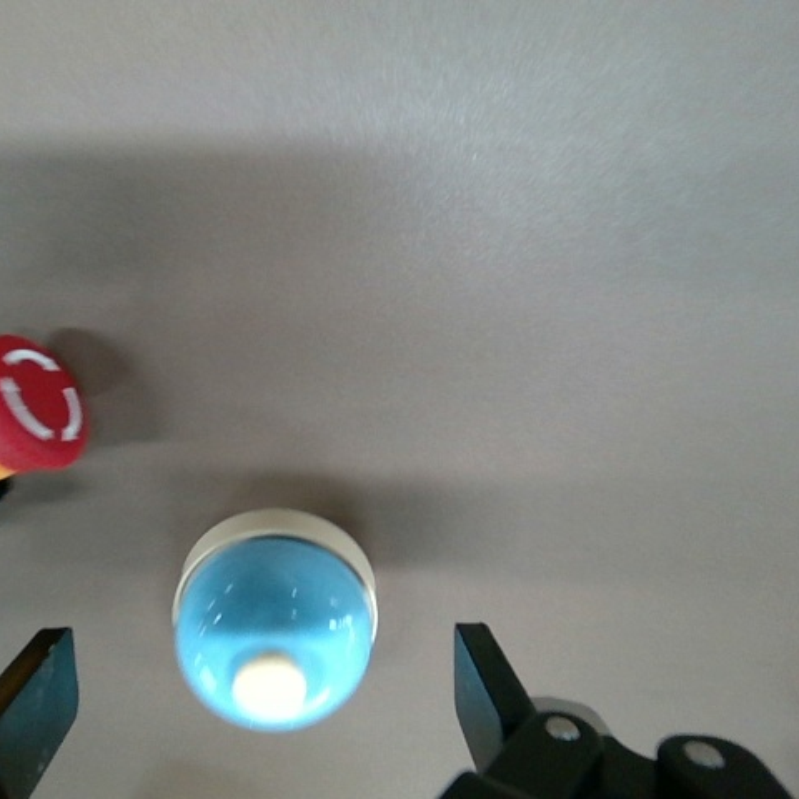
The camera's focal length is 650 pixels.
A grasp on the bell requires a jaw opening of about 60 mm.
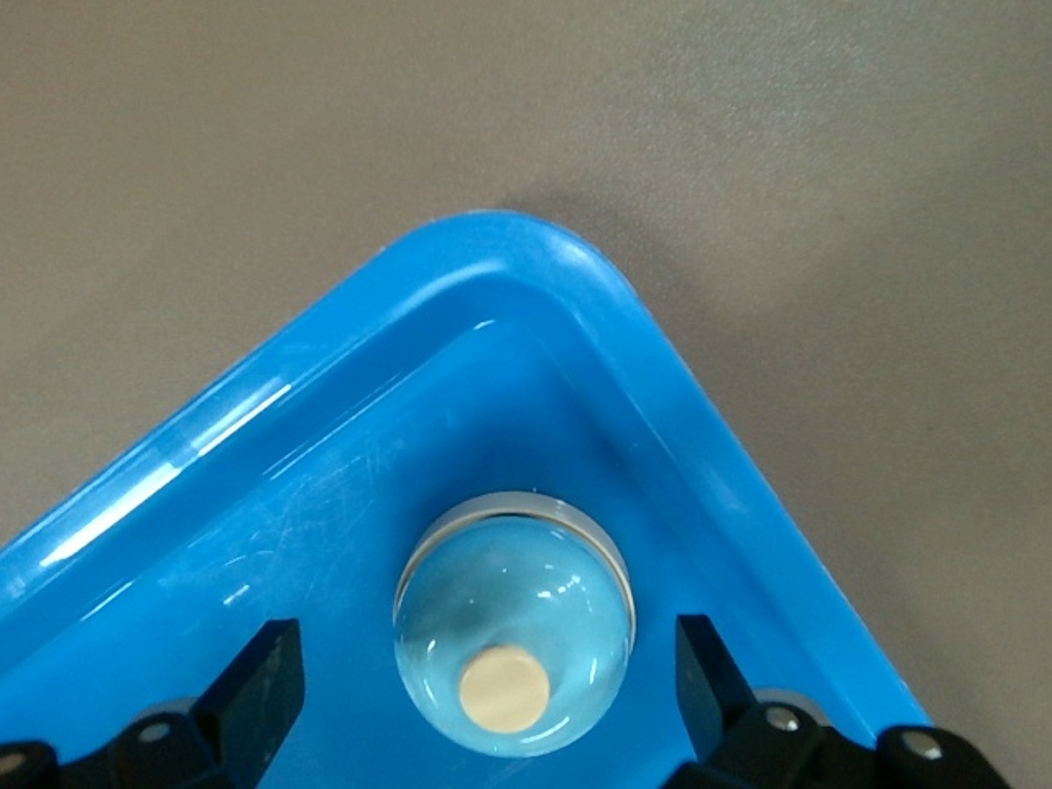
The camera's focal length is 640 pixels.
A grasp on the blue bell requires a jaw opening of about 59 mm.
